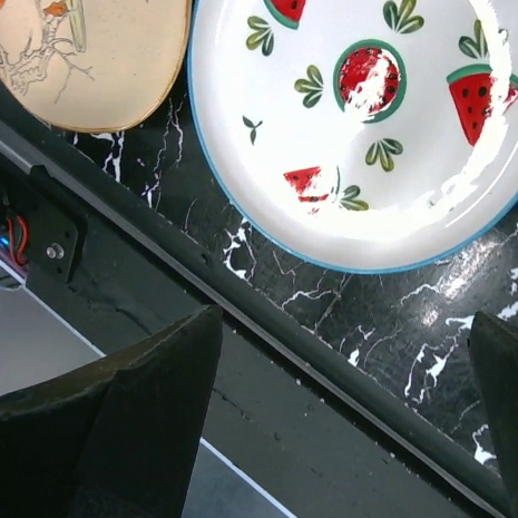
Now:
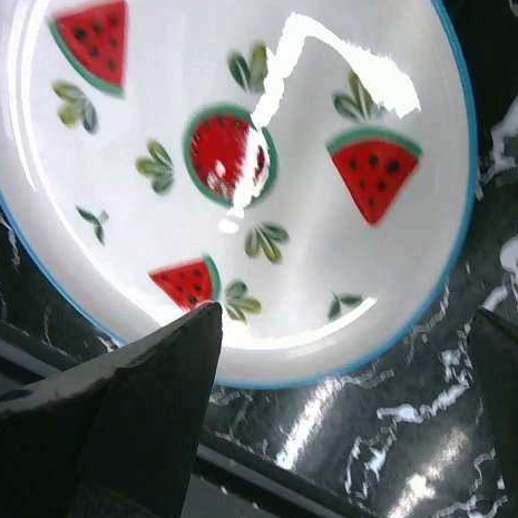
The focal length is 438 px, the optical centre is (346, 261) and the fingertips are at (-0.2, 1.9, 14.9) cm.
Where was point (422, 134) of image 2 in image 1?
out of view
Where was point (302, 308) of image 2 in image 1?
[401, 211]
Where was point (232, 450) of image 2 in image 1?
[313, 346]
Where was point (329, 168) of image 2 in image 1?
[445, 95]
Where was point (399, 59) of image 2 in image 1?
[517, 9]
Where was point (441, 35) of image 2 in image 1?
out of view
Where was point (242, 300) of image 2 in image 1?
[353, 201]
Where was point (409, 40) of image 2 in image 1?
out of view
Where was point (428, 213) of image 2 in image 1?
out of view
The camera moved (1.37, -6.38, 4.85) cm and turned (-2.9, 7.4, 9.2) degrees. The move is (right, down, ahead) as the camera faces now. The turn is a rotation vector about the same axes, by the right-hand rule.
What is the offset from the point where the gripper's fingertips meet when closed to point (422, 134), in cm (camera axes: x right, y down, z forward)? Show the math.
Same point in image 1: out of view, so can't triangulate
Estimated depth ≈ 15.6 cm
Right of the camera = (x - centre x) × depth / focal length = (422 - 346) × 15.6 / 438 = 2.7 cm
Down from the camera = (y - centre y) × depth / focal length = (134 - 261) × 15.6 / 438 = -4.5 cm
From the fingertips = (right, down, depth) - fingertips = (2.7, -4.5, 15.6) - (-0.2, 1.9, 14.9) = (2.9, -6.4, 0.7) cm
Between the fingers? no
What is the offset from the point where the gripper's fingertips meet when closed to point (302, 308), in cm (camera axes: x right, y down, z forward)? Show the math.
Same point in image 1: (401, 211)
Lens distortion: small
Without the rotation = (401, 211) rotated by (2.9, -7.4, -9.2) degrees = (334, 185)
Shift in y = 185 - 308 = -123 px
Pixels from centre = 185 - 261 = -76 px
Depth = (focal length × move down - pixels from centre × move ahead) / shift = (438 × (-6.38) - (-76) × 4.85) / (-123) = (-2794.44 - (-368.6)) / (-123) = -2425.84 / (-123) = 19.7 cm
Right of the camera = (x - centre x) × depth / focal length = (302 - 346) × 19.7 / 438 = -2.0 cm
Down from the camera = (y - centre y) × depth / focal length = (308 - 261) × 19.7 / 438 = 2.1 cm
From the fingertips = (right, down, depth) - fingertips = (-2.0, 2.1, 19.7) - (-0.2, 1.9, 14.9) = (-1.8, 0.2, 4.8) cm
Between the fingers? no
